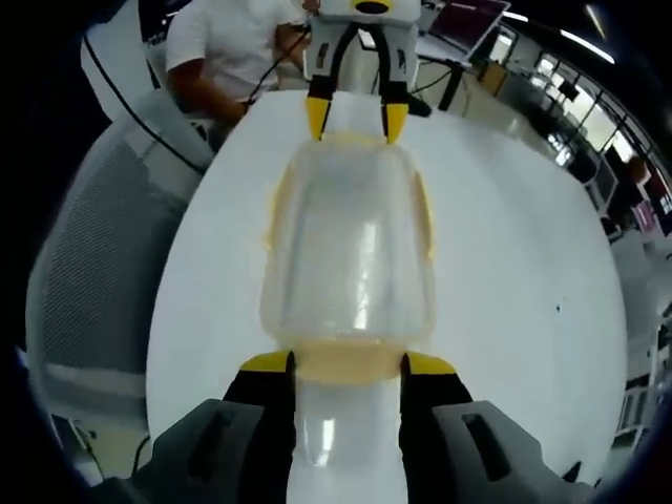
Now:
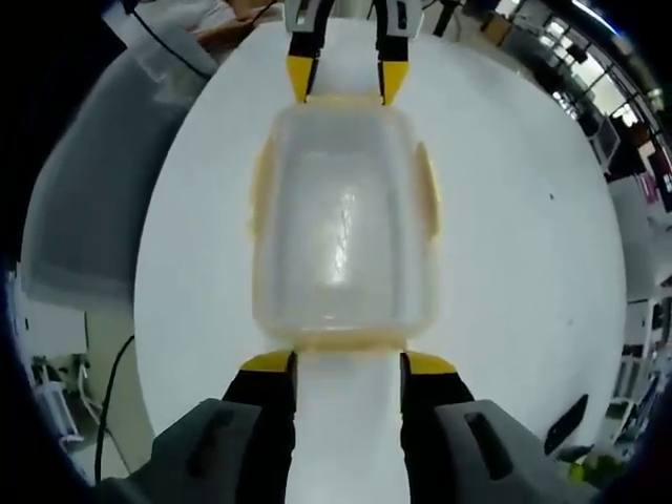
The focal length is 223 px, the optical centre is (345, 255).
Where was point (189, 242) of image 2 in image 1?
[198, 394]
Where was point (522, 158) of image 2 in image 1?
[533, 276]
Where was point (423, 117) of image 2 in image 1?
[438, 257]
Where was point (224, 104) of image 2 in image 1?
[217, 226]
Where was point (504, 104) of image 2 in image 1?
[518, 203]
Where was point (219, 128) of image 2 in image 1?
[214, 264]
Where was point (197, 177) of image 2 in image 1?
[197, 327]
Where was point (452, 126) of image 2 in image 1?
[466, 263]
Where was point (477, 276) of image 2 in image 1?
hidden
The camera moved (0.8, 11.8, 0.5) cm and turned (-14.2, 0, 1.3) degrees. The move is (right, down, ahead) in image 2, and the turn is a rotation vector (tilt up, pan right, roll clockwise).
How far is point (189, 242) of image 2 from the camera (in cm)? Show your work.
Match in image 1: (198, 394)
Lens distortion: too large to triangulate
Depth by eye: about 18.4 cm
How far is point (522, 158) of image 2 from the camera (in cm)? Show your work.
Match in image 1: (533, 276)
Lens distortion: too large to triangulate
Depth by eye: about 24.6 cm
